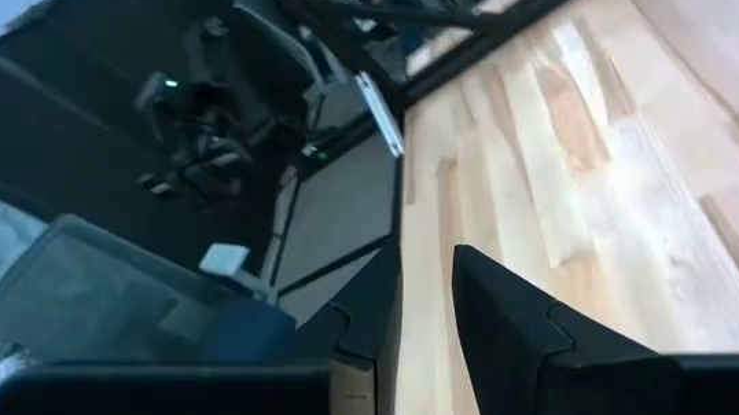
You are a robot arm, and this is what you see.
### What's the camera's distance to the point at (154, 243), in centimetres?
Depth: 213 cm.

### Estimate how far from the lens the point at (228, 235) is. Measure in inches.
Looks like 102 in.

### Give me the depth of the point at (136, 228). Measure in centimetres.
About 210 cm from the camera.

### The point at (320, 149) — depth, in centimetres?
92 cm or so.

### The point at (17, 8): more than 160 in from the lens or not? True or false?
false

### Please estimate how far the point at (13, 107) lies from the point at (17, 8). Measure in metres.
Around 1.01 m.

